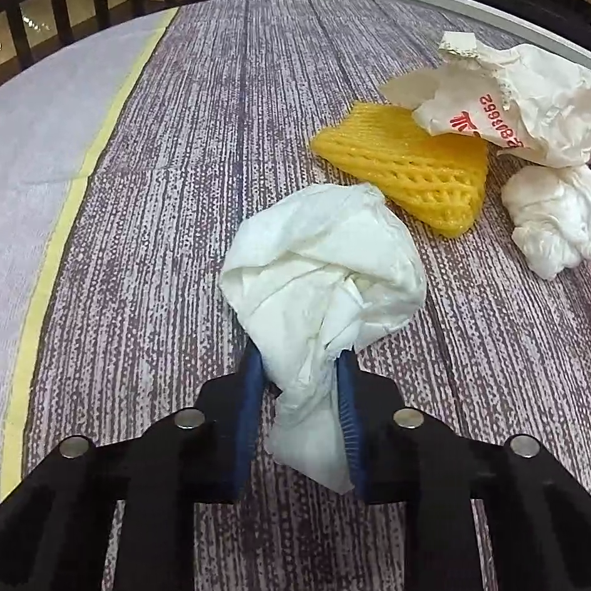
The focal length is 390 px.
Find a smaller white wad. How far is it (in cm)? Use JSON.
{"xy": [561, 216], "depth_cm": 14.2}
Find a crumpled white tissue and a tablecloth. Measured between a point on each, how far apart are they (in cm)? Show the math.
Crumpled white tissue: at (330, 267), depth ≈ 12.1 cm
Tablecloth: at (173, 142), depth ≈ 21.1 cm
Gap in the image plane ≈ 10.8 cm
Depth gap = 21.1 - 12.1 = 9.0 cm
Total distance = sqrt(gap in the image plane^2 + depth gap^2) = sqrt(10.8^2 + 9.0^2) = 14.1 cm
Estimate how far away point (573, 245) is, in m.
0.14
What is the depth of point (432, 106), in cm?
15.4
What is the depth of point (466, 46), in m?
0.13
